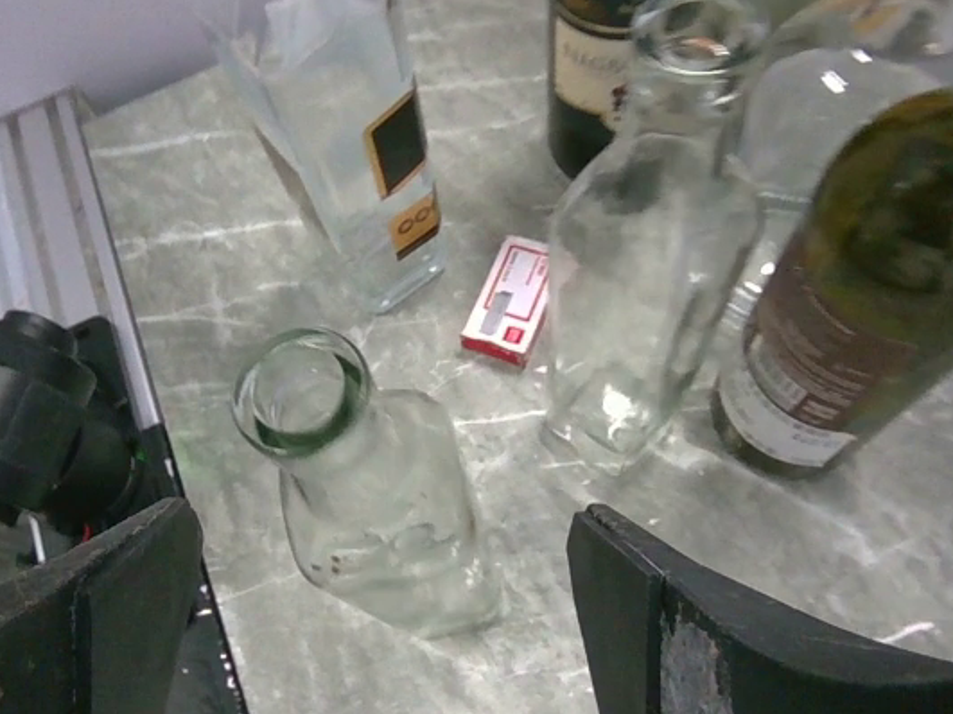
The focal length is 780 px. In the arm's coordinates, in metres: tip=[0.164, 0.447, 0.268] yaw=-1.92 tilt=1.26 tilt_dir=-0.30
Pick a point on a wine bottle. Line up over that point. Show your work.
Wine bottle: pixel (596, 60)
Where the gripper would land: (478, 657)
Gap right in the image ≈ 0.072 m
Gap up in the image ≈ 0.261 m
Image right, in the arm's axes = (cos(yaw), sin(yaw)) = (cos(-1.92), sin(-1.92)) = (-0.342, -0.940)
Image up, in the arm's axes = (-sin(yaw), cos(yaw)) = (0.940, -0.342)
Move = gap right × image right + gap up × image up = 0.072 × (-0.342, -0.940) + 0.261 × (0.940, -0.342) = (0.221, -0.157) m
Goal = tip + move = (0.164, 0.447) + (0.221, -0.157) = (0.385, 0.290) m
Distance to move = √(0.221² + (-0.157)²) = 0.271 m
Lined up already (within 0.02 m)? 0.271 ≥ 0.02, so no
